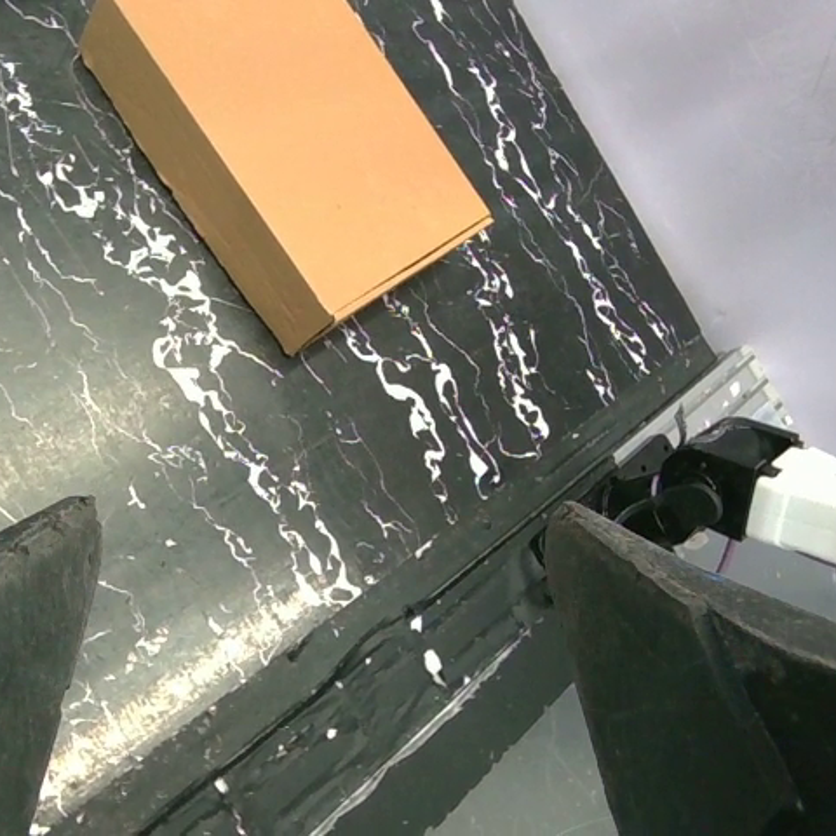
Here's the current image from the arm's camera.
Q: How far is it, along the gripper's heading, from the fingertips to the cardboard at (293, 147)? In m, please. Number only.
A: 0.387
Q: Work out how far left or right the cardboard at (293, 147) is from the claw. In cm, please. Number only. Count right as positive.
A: -2.5
